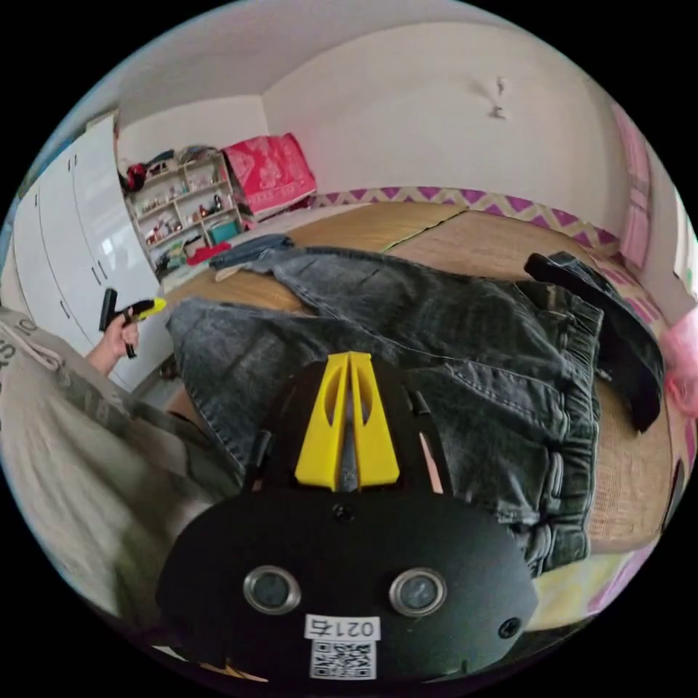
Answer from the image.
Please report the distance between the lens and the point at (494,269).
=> 48.1 cm
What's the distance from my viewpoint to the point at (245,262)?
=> 76.6 cm
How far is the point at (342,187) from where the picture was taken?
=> 188.1 cm
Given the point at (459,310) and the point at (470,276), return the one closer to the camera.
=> the point at (459,310)
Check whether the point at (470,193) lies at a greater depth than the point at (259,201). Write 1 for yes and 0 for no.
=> 0
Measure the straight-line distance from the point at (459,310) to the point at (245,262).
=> 83.6 cm
